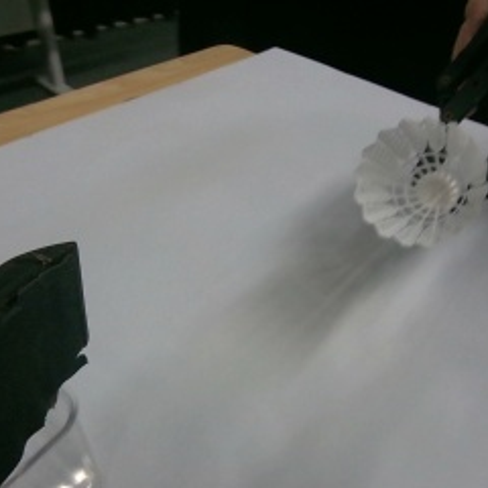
is the shuttlecock thinner than 10 centimeters across
Write "can't see it" for anything that's not in the picture.
=> Yes
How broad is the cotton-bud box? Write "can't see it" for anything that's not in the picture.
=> can't see it
